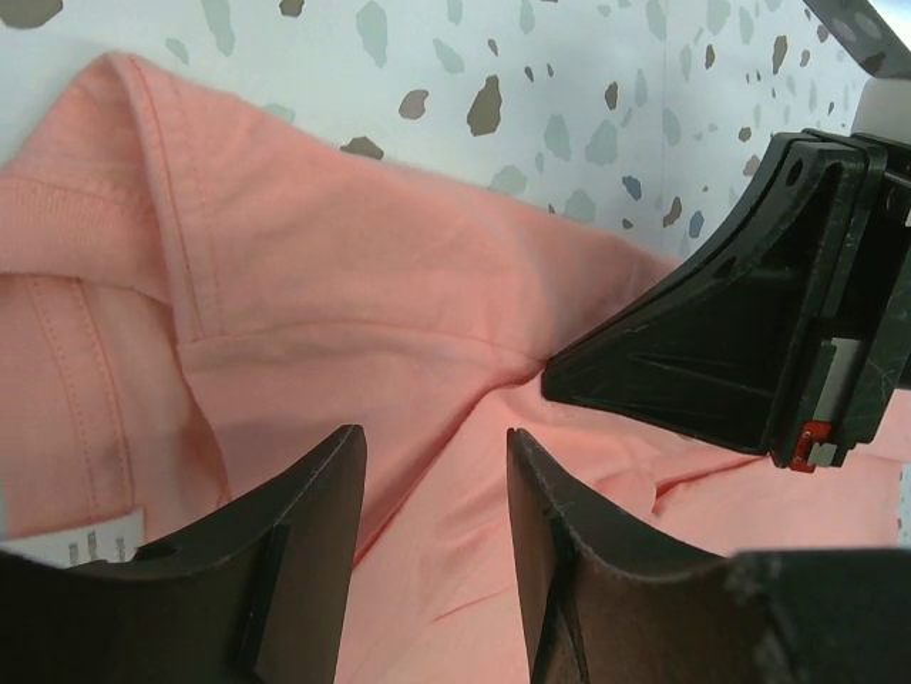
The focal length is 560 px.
Is the cloth at (232, 288) closer to the image's left edge than to its right edge?
A: yes
B: no
A
Where should a robot be, right or left of the white care label at (111, 540), to push it away from the side edge of the picture it's nearest?
A: left
B: right
A
If the white care label at (111, 540) were moved to the opposite side of the gripper, would it then be to the left of the gripper from the camera's view?
A: yes
B: no
B
